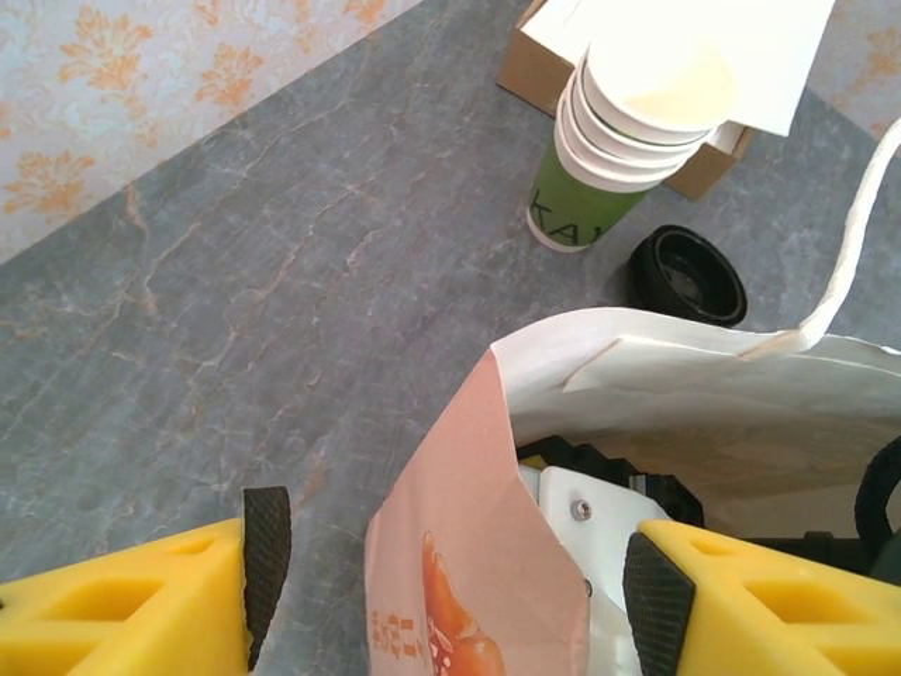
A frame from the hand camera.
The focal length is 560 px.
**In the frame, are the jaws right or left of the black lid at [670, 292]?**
Left.

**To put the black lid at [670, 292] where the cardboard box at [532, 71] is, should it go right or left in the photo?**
Left.

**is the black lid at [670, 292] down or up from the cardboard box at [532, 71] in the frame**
Down.

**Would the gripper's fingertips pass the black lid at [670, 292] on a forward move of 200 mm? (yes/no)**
No.

